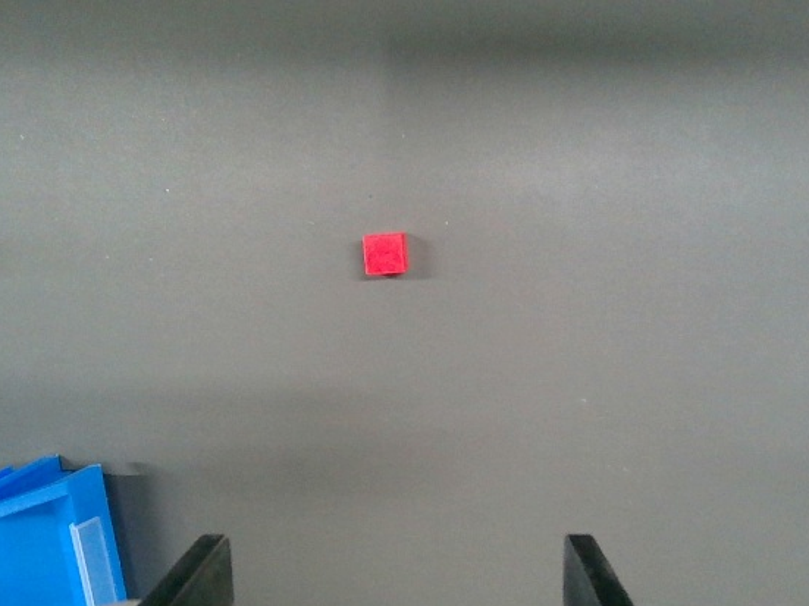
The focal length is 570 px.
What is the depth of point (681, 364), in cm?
55.5
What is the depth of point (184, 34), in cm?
51.3
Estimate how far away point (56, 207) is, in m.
0.550
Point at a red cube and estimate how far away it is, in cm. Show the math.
Pixel: (385, 248)
Edges: (364, 253), (407, 253)
Span in the image = 407 − 364 = 43 px
Physical span ≈ 4.0 cm
Distance = focal length × physical span ÷ span in the image = 570 × 4.0 ÷ 43 = 53.0 cm
